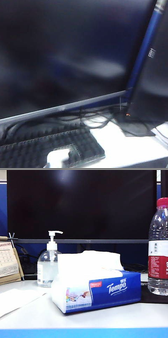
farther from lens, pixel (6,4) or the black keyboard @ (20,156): The black keyboard @ (20,156).
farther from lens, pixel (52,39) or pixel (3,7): Pixel (52,39).
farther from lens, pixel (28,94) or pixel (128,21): Pixel (128,21).
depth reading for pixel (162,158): 63.3cm.
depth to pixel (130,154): 61.8cm.
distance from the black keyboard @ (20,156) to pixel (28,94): 15.8cm.
